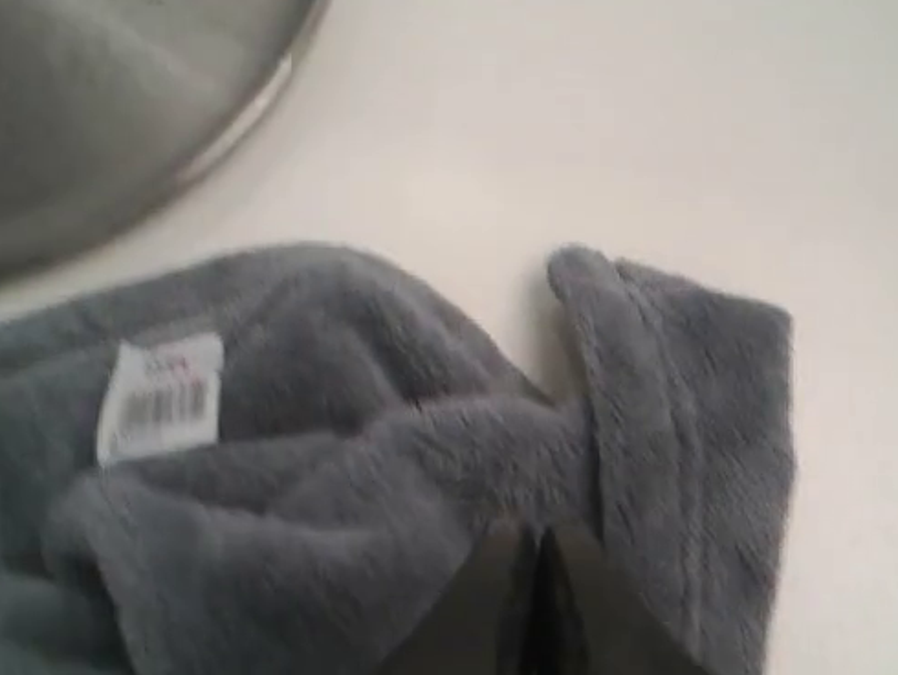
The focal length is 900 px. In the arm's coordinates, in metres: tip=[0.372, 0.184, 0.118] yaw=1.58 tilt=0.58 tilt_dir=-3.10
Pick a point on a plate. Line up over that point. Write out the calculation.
Plate: at (68, 105)
Going straight down, the gripper lands at: (528, 607)
Error right in the image ≈ -0.149 m
Error up in the image ≈ 0.151 m
Image right, in the arm's axes = (cos(yaw), sin(yaw)) = (cos(1.58), sin(1.58)) = (-0.009, 1.000)
Image up, in the arm's axes = (-sin(yaw), cos(yaw)) = (-1.000, -0.009)
Move = error right × image right + error up × image up = -0.149 × (-0.009, 1.000) + 0.151 × (-1.000, -0.009) = (-0.150, -0.150) m
New position = tip + move = (0.372, 0.184) + (-0.150, -0.150) = (0.222, 0.034) m
Distance to move = √((-0.150)² + (-0.150)²) = 0.212 m
Lined up already (within 0.02 m)? 0.212 ≥ 0.02, so no
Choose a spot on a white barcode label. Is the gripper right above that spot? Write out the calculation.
White barcode label: at (165, 398)
Going straight down, the gripper lands at: (528, 607)
Error right in the image ≈ -0.098 m
Error up in the image ≈ 0.053 m
Image right, in the arm's axes = (cos(yaw), sin(yaw)) = (cos(1.58), sin(1.58)) = (-0.009, 1.000)
Image up, in the arm's axes = (-sin(yaw), cos(yaw)) = (-1.000, -0.009)
Move = error right × image right + error up × image up = -0.098 × (-0.009, 1.000) + 0.053 × (-1.000, -0.009) = (-0.052, -0.098) m
New position = tip + move = (0.372, 0.184) + (-0.052, -0.098) = (0.320, 0.086) m
Distance to move = √((-0.052)² + (-0.098)²) = 0.111 m
Lined up (within 0.02 m)? 0.111 ≥ 0.02, so no
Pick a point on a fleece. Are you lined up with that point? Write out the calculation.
Fleece: at (345, 474)
Going straight down, the gripper lands at: (528, 607)
Error right in the image ≈ -0.046 m
Error up in the image ≈ 0.031 m
Image right, in the arm's axes = (cos(yaw), sin(yaw)) = (cos(1.58), sin(1.58)) = (-0.009, 1.000)
Image up, in the arm's axes = (-sin(yaw), cos(yaw)) = (-1.000, -0.009)
Move = error right × image right + error up × image up = -0.046 × (-0.009, 1.000) + 0.031 × (-1.000, -0.009) = (-0.031, -0.046) m
New position = tip + move = (0.372, 0.184) + (-0.031, -0.046) = (0.341, 0.138) m
Distance to move = √((-0.031)² + (-0.046)²) = 0.055 m
Lined up (within 0.02 m)? 0.055 ≥ 0.02, so no
